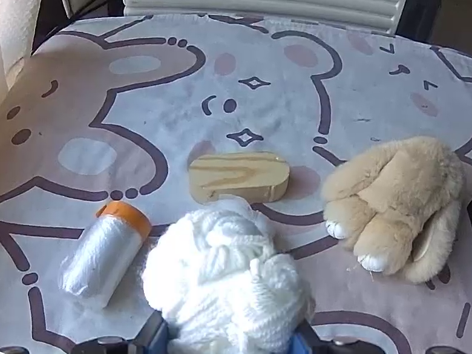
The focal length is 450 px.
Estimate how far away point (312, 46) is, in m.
0.592
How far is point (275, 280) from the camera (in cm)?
13.3
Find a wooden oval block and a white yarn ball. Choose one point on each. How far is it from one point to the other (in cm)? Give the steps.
Wooden oval block: pixel (257, 177), depth ≈ 41.2 cm
White yarn ball: pixel (230, 298), depth ≈ 13.2 cm
Gap in the image plane ≈ 6.6 cm
Depth gap = 41.2 − 13.2 = 28.0 cm
Distance = √(gap in the image plane² + depth gap²) = √(6.6² + 28.0²) = 28.8 cm
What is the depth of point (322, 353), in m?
0.108
